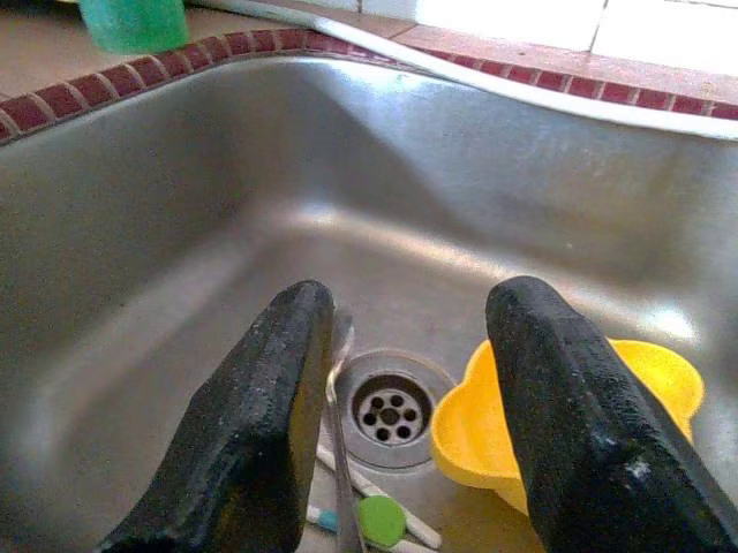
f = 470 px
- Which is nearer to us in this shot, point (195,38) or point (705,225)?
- Point (705,225)
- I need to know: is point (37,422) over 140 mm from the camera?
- Yes
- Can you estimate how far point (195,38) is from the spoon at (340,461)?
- 292 mm
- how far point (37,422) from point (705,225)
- 403 mm
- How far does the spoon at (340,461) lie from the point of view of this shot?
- 265 mm
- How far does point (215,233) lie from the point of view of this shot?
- 357 mm
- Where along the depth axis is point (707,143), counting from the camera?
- 249 mm
